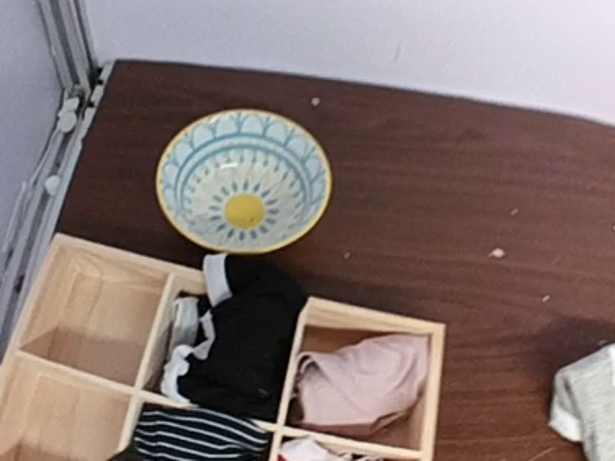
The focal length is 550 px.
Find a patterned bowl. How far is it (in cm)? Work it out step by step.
Position in the image: (242, 175)
Endpoints: (156, 181), (331, 181)
Size in the image = 331 - 156 = 175 px
Actual size ≈ 12.4 cm
Distance = focal length · actual size / size in the image = 550 · 12.4 / 175 = 39.0 cm
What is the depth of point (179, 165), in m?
0.383
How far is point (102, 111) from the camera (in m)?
0.445
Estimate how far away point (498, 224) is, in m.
0.465
